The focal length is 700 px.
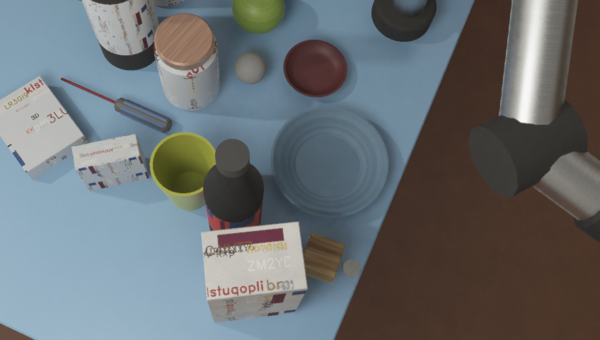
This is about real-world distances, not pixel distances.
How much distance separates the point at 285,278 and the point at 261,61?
1.052 ft

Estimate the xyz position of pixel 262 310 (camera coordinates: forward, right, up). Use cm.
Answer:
(73.2, -3.9, -14.7)

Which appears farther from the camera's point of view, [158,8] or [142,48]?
[158,8]

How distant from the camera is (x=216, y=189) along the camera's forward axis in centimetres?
65.3

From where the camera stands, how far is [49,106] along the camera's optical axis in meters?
0.816

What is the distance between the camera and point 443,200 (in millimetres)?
1673

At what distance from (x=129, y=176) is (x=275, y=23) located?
0.261 metres

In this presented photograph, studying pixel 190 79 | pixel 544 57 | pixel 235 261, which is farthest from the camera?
pixel 190 79

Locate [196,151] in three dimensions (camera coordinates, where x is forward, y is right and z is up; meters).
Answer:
(0.779, -0.116, 0.020)

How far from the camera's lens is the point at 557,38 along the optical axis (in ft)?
1.679

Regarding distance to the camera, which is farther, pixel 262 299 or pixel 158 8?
pixel 158 8

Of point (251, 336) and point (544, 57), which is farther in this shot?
point (251, 336)

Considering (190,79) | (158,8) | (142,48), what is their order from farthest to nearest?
1. (158,8)
2. (142,48)
3. (190,79)

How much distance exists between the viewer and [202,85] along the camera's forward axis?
2.614ft

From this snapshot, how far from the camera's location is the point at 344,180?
2.756ft

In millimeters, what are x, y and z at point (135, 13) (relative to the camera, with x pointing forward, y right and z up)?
(760, -179, 170)

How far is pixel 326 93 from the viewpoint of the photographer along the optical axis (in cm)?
86.4

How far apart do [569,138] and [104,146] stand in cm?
47.2

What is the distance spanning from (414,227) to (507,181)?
1.122 m

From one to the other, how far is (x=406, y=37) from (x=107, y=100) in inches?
15.12

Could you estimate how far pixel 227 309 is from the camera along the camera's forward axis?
2.268 feet

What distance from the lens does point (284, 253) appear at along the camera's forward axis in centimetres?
63.3

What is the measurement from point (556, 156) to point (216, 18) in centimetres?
51.5
